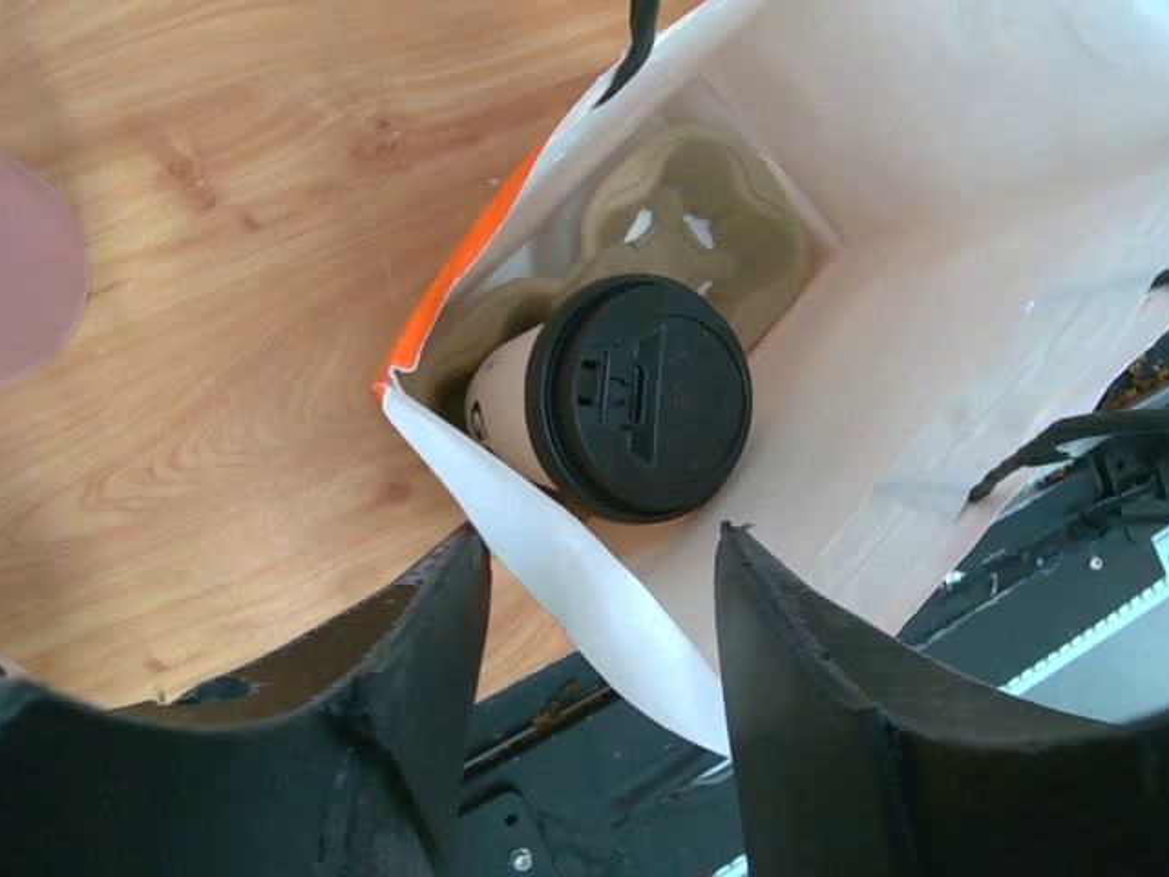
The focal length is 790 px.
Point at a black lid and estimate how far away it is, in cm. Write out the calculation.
Position in the image: (636, 369)
Endpoints: (638, 274), (638, 521)
Size in pixels = 521 - 274 = 247 px
Physical size ≈ 8.9 cm
Distance from the camera = focal length * physical size / size in pixels = 790 * 8.9 / 247 = 28.5 cm
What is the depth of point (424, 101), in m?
0.39
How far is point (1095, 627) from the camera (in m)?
0.51
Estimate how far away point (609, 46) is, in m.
0.41
